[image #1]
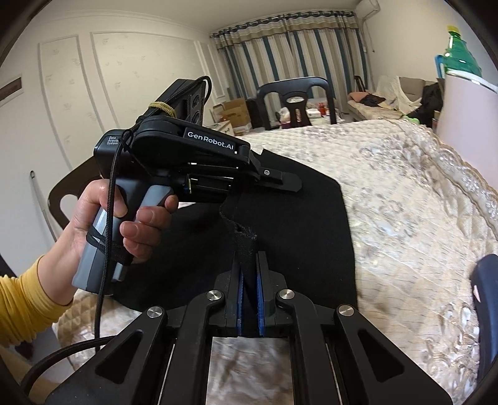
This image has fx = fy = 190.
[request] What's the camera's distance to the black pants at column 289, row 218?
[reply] ~16cm
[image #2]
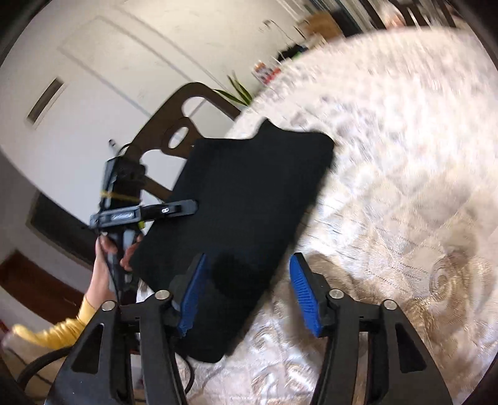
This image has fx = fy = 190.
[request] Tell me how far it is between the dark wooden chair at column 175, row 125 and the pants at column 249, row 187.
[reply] ~49cm
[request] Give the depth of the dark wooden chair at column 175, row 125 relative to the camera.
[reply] ~54cm
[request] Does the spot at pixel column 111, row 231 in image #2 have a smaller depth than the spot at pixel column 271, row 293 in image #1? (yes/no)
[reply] no
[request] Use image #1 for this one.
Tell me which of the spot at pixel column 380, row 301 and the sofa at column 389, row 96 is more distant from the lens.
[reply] the sofa at column 389, row 96
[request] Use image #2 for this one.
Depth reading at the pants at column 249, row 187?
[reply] ~18cm
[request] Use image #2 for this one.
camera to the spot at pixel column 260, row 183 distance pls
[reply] ~18cm
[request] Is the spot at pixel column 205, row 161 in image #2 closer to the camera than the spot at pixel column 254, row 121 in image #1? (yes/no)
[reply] yes
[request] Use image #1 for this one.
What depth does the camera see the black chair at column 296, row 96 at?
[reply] ~81cm
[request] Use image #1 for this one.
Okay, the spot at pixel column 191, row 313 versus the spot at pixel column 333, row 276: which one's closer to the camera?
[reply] the spot at pixel column 191, row 313
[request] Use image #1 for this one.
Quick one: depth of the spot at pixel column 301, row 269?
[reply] ~14cm
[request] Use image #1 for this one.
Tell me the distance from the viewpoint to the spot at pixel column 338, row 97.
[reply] ~318cm
